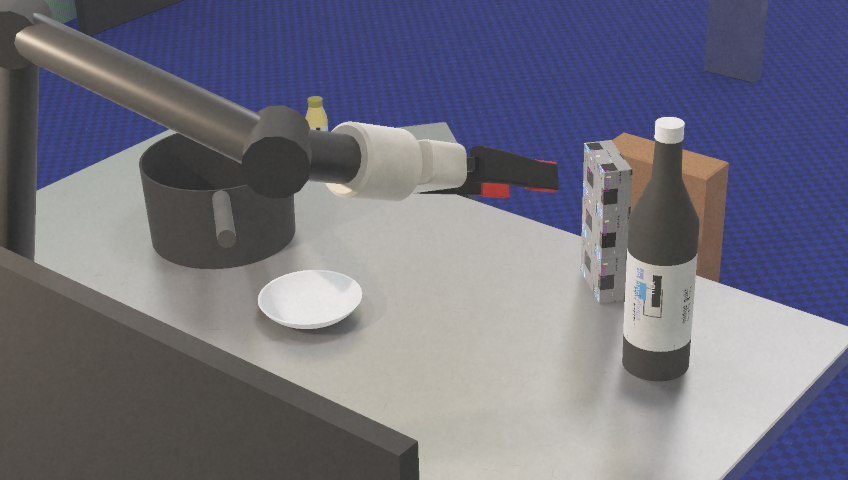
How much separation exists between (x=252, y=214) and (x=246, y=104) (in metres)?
2.52

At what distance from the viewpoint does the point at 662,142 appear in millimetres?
1495

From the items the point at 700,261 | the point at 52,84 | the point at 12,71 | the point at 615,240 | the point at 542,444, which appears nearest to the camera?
the point at 12,71

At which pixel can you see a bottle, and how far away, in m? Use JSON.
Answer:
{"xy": [661, 266], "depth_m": 1.539}

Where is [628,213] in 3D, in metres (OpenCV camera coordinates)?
(0.243, -0.031, 1.702)

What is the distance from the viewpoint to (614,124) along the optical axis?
4112 mm

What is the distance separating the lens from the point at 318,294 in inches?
70.33

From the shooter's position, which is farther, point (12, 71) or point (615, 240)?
point (615, 240)

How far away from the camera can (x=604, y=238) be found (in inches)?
67.41

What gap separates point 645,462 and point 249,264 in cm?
62.7

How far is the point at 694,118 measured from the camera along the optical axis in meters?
4.13

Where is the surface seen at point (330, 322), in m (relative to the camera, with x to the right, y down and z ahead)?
(-0.111, 0.098, 1.699)

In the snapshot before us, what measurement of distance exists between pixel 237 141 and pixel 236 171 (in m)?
0.92

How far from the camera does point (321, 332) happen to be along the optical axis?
5.642ft

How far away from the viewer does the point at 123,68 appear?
1145mm

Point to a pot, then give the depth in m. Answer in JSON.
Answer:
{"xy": [195, 210], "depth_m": 1.816}

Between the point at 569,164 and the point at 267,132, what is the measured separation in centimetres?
287.7

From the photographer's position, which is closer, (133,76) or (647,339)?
(133,76)

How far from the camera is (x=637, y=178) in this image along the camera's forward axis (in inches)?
120.39
